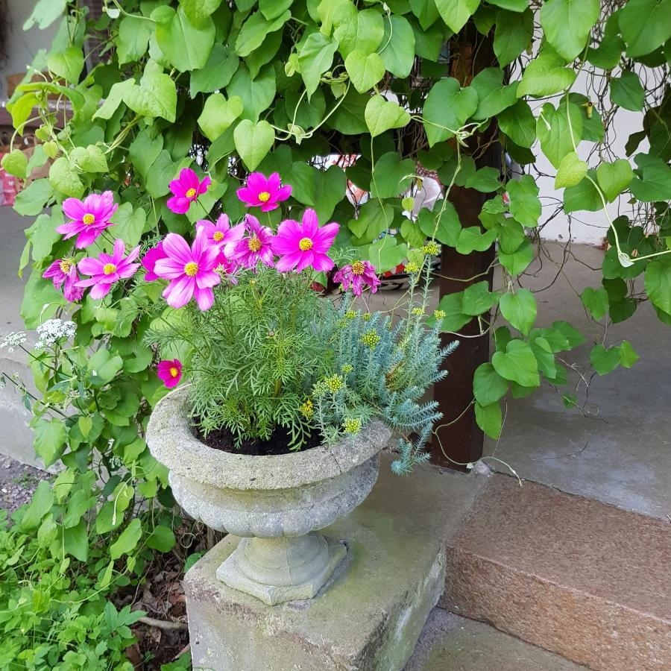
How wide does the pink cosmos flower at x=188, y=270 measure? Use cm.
I'd say 10.8 centimeters.
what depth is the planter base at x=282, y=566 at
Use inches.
72.8 inches, roughly.
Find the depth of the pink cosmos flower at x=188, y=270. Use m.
Maybe 1.485 meters.
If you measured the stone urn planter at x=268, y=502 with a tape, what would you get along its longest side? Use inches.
14.0 inches or so.
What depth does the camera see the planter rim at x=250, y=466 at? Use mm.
I'd say 1638 millimeters.
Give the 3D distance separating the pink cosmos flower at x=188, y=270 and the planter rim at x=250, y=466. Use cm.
That's roughly 34.0 centimeters.
